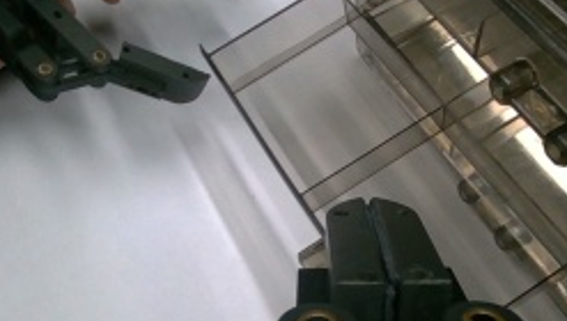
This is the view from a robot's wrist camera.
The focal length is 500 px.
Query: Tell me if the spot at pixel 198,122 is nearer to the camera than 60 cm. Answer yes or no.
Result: Yes.
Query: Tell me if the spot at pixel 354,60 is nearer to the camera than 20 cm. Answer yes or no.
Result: No.
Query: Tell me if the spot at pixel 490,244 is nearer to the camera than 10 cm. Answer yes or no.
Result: No.
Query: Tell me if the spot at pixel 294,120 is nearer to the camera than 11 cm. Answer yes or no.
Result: No.
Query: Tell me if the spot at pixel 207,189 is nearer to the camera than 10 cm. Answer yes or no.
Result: No.
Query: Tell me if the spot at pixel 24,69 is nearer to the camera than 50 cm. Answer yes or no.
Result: Yes.
